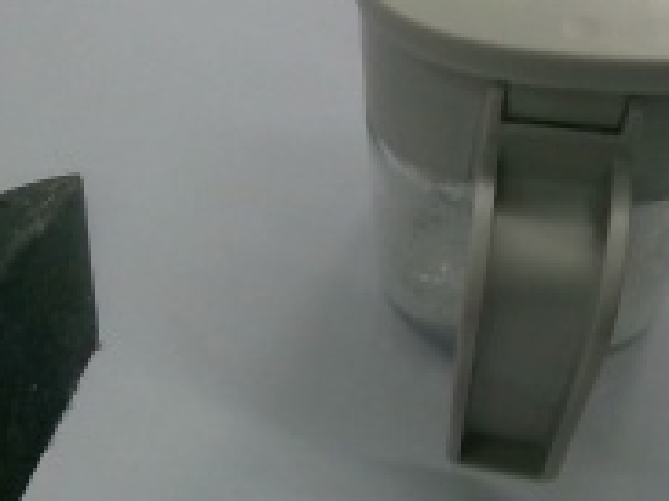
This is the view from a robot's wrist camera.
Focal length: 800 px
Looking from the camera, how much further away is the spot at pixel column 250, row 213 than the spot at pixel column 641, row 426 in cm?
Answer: 4.2 cm
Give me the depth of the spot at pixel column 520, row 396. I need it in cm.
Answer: 13.9 cm
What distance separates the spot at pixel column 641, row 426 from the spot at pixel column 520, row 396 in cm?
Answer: 6.3 cm
